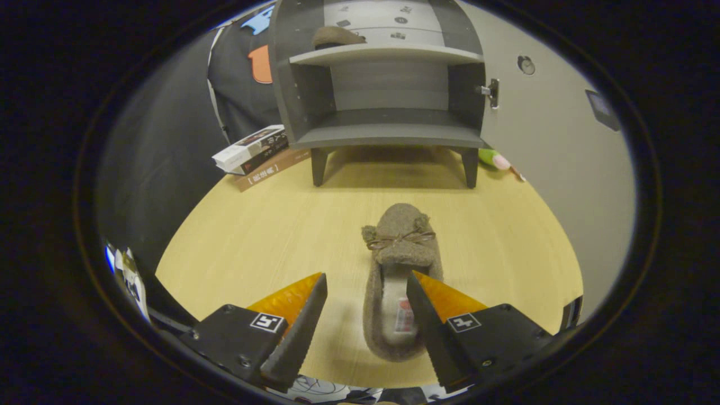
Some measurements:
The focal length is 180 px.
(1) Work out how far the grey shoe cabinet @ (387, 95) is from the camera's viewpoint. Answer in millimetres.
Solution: Around 433 mm.
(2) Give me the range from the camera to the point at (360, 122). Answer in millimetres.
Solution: Around 348 mm.
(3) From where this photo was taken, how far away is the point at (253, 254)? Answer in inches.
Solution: Around 11.4 in.
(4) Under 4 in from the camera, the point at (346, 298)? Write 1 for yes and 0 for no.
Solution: 0
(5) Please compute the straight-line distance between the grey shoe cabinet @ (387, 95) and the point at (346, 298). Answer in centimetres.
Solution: Around 56.4 cm.
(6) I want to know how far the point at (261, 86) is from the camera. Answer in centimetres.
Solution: Around 51.4 cm.
